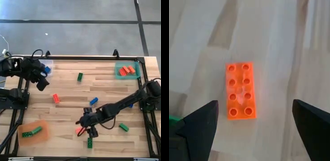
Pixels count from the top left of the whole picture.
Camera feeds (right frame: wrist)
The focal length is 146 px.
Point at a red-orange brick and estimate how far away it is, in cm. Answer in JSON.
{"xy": [240, 90], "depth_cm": 16.1}
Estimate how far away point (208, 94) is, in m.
0.184
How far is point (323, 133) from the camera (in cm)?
7.1
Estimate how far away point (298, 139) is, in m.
0.166
